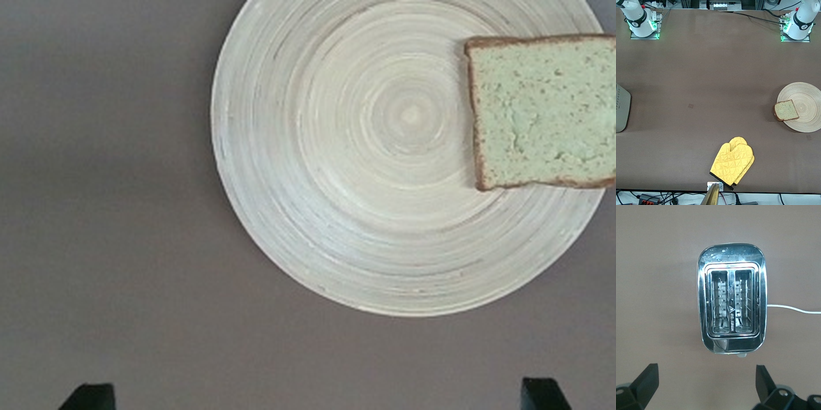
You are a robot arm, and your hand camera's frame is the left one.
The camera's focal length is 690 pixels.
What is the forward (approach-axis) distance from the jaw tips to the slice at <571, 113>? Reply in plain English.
For the fingertips to be even with the slice at <571, 113>, the arm must advance 32.3 centimetres.
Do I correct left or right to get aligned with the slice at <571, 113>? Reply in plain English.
In this image, the slice at <571, 113> sits on the gripper's right.
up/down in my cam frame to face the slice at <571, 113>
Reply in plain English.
To point right at the slice at <571, 113>, the image-frame shift for the gripper is up.
